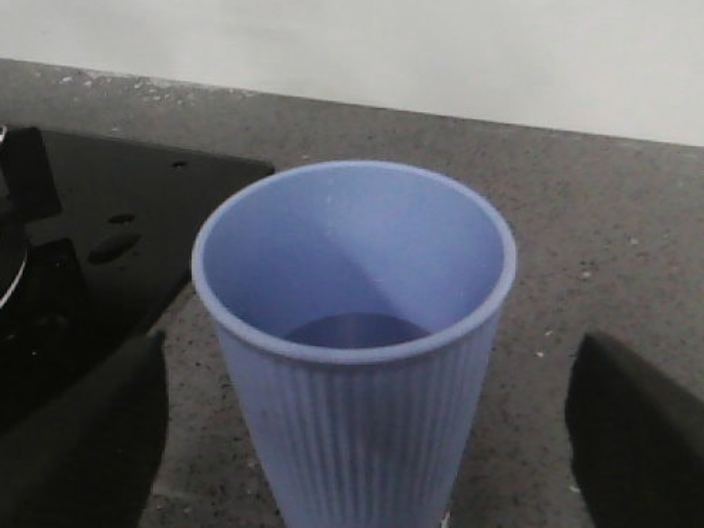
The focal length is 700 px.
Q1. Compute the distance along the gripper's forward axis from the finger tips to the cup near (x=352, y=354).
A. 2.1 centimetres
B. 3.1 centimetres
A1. B.

